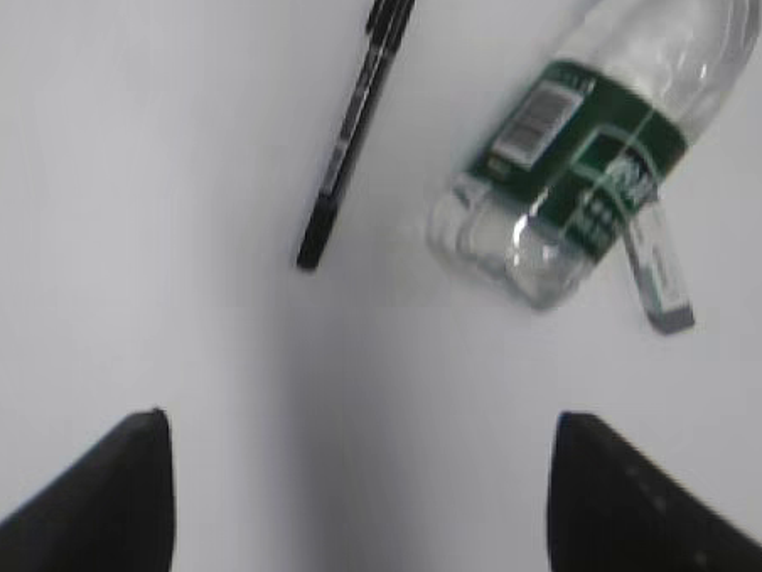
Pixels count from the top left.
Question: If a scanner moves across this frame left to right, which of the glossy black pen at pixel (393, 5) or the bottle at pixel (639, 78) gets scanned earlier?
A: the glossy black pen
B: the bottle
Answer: A: the glossy black pen

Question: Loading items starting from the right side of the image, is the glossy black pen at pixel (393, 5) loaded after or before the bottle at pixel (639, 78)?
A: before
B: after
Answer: B: after

